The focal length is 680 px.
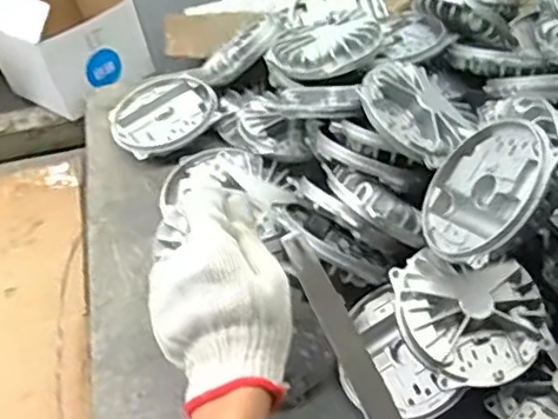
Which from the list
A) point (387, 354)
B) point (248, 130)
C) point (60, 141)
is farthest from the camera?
point (60, 141)

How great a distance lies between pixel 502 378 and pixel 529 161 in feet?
0.494

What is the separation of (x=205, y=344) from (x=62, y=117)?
47.9 centimetres

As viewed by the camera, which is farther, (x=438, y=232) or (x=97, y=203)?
(x=97, y=203)

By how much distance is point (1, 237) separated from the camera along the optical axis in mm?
783

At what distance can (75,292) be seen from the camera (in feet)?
2.170

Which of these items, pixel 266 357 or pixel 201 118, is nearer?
pixel 266 357

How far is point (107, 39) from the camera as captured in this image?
82.9 centimetres

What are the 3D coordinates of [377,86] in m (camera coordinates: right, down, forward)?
(0.080, -0.100, 0.552)

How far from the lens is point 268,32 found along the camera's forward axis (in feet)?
2.352

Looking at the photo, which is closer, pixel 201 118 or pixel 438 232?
pixel 438 232

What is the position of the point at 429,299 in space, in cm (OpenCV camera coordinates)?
(10.5, 6.3, 46.7)

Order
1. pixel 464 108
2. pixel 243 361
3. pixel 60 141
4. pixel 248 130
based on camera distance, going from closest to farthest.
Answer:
pixel 243 361 → pixel 464 108 → pixel 248 130 → pixel 60 141

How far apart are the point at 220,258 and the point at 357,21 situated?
314mm

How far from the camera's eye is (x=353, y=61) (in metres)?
0.639

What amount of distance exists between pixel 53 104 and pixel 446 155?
0.518 meters

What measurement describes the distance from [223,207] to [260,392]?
134mm

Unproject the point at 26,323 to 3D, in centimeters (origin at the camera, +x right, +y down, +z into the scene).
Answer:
(-25.0, 11.4, 70.7)

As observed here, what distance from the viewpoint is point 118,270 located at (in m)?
0.645

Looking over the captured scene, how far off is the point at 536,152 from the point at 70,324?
1.464 ft

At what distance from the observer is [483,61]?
24.54 inches

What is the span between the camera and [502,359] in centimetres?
46.5

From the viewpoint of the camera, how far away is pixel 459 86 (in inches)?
26.28
